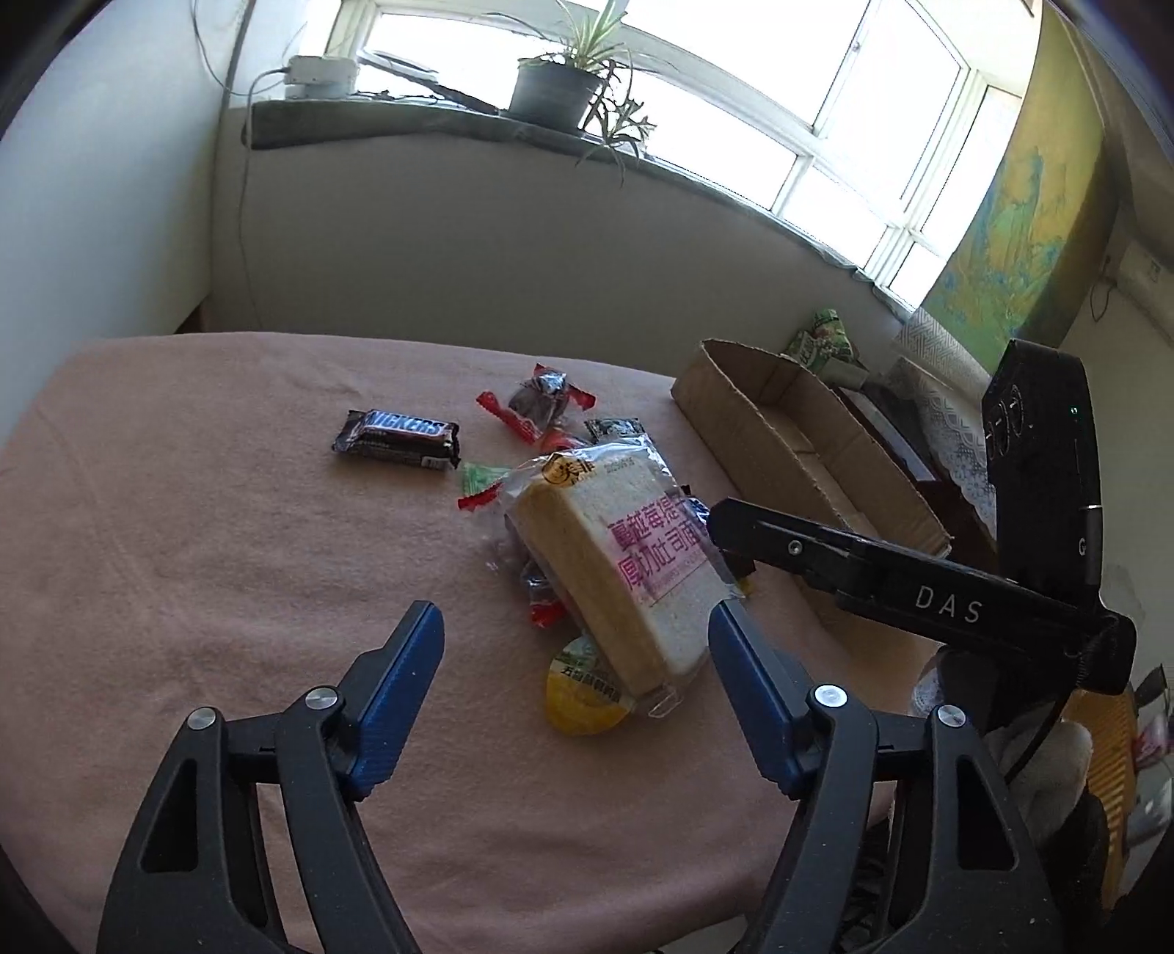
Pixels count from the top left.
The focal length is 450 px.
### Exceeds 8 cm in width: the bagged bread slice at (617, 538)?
Yes

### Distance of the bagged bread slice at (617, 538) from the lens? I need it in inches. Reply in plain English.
The bagged bread slice at (617, 538) sits 7.4 in from the camera.

